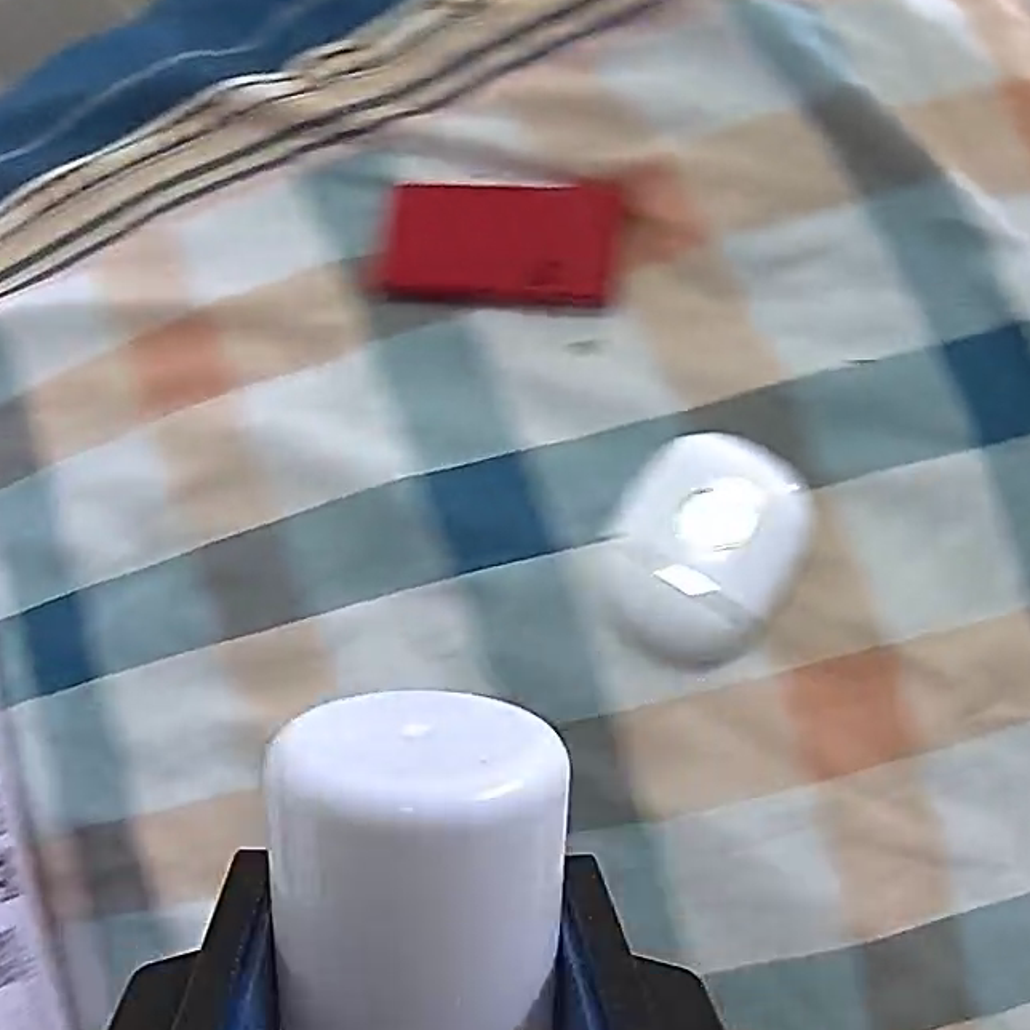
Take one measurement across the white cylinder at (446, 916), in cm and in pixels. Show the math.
Physical size: about 2.8 cm
Edge pixels: (272, 916), (557, 916)
Size in pixels = 557 - 272 = 285 px
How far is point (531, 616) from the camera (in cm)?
25.3
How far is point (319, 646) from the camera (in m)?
0.271
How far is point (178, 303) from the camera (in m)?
0.288
